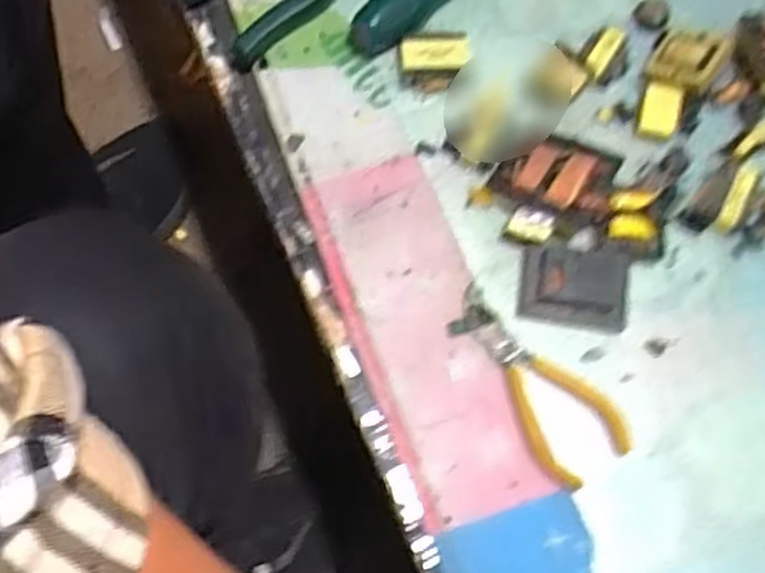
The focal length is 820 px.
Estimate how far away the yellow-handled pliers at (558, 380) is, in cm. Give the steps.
Edge pixels: (465, 293), (628, 454)
Physical size parallel to the image plane ~ 12.3 cm
Size in pixels = sqrt((628 - 465)**2 + (454 - 293)**2) = 229 px
Distance from the camera = focal length * physical size / size in pixels = 820 * 12.3 / 229 = 44.0 cm
